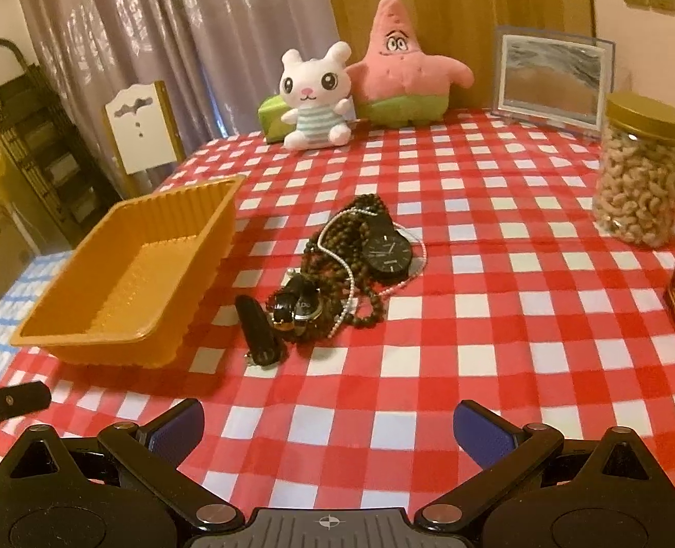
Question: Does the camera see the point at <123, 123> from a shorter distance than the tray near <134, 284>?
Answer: No.

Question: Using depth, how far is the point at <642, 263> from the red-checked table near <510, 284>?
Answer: About 0.151 meters.

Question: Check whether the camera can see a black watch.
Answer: Yes.

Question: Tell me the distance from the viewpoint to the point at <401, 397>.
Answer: About 0.248 meters.

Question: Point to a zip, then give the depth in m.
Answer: Can't see any zip.

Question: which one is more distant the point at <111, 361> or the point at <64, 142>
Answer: The point at <64, 142>.

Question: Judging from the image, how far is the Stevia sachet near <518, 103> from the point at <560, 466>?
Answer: Not in the image.

